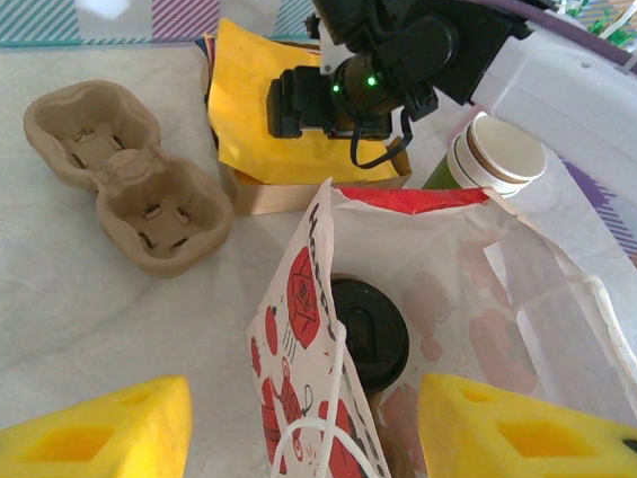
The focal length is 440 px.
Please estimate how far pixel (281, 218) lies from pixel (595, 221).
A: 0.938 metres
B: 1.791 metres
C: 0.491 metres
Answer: C
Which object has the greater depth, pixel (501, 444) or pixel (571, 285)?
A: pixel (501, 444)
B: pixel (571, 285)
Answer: B
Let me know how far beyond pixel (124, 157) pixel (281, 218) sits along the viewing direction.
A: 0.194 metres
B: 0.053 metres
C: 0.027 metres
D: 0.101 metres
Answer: D
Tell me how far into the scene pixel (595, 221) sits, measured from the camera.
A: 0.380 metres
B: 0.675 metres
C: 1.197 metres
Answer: B
